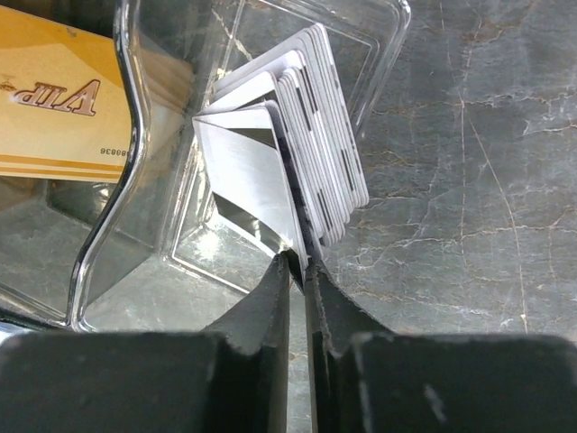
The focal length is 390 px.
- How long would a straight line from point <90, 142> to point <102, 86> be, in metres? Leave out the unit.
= 0.026
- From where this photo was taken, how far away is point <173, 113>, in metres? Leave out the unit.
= 0.182
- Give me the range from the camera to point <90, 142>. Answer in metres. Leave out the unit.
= 0.173
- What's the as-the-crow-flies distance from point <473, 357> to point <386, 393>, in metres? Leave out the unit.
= 0.008
